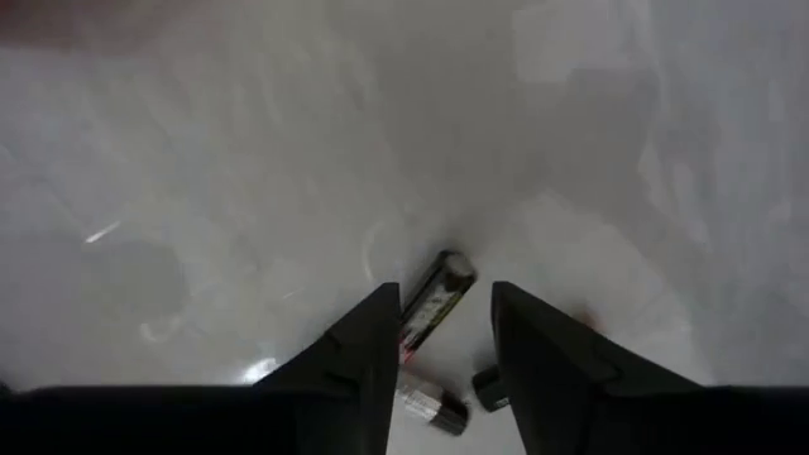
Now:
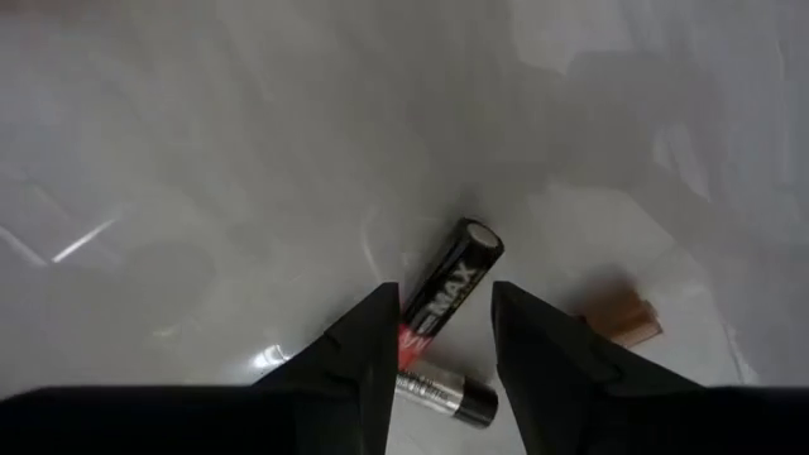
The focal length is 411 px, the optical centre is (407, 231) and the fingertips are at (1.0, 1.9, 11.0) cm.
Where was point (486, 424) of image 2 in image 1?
[459, 431]
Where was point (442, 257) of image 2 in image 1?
[424, 283]
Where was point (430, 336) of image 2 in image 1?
[412, 349]
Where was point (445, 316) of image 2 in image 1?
[426, 332]
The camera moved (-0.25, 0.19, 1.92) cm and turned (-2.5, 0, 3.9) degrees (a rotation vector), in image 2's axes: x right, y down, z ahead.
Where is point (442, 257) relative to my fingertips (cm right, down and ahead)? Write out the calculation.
In image 1: (424, 283)
Lens distortion: small, but the parallax is too slight for a reliable depth
Depth by eye ≈ 12.0 cm
Right of the camera = (x - centre x) * depth / focal length = (442 - 407) * 12.0 / 411 = 1.0 cm
Down from the camera = (y - centre y) * depth / focal length = (257 - 231) * 12.0 / 411 = 0.8 cm
Offset = (right, down, depth) - fingertips = (1.0, 0.8, 12.0) - (1.0, 1.9, 11.0) = (0.0, -1.1, 1.0) cm
Between the fingers? maybe
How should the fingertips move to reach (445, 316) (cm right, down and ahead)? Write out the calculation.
In image 1: (426, 332)
Lens distortion: small
Corrected for the turn = (426, 332) rotated by (2.5, 0, -3.9) degrees = (432, 312)
Shift in x = 432 - 445 = -13 px
Pixels from centre = 432 - 407 = 25 px
Depth = (focal length * move right - pixels from centre * move ahead) / shift = (411 * (-0.25) - 25 * 1.92) / (-13) = (-102.75 - 48) / (-13) = -150.75 / (-13) = 11.6 cm
Right of the camera = (x - centre x) * depth / focal length = (445 - 407) * 11.6 / 411 = 1.1 cm
Down from the camera = (y - centre y) * depth / focal length = (316 - 231) * 11.6 / 411 = 2.4 cm
Offset = (right, down, depth) - fingertips = (1.1, 2.4, 11.6) - (1.0, 1.9, 11.0) = (0.1, 0.5, 0.6) cm
Between the fingers? yes
